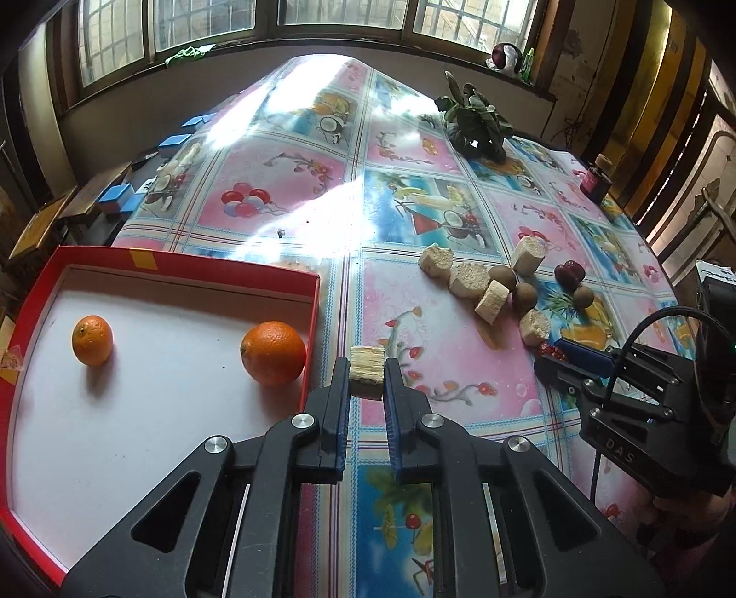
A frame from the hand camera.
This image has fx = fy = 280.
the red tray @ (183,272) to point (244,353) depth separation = 3.8 centimetres
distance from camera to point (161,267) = 16.4 centimetres
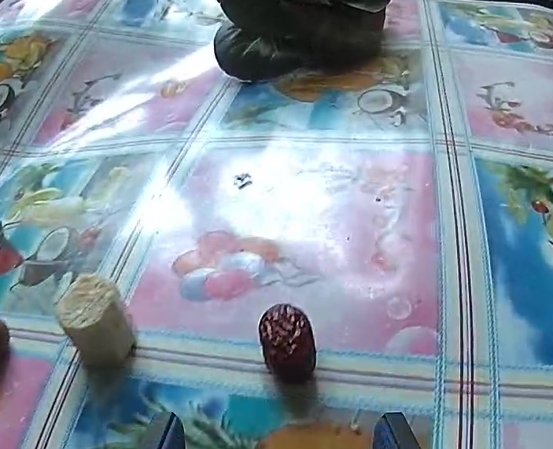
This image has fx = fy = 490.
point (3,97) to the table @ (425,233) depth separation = 14.1 centimetres
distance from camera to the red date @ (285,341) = 15.6 centimetres
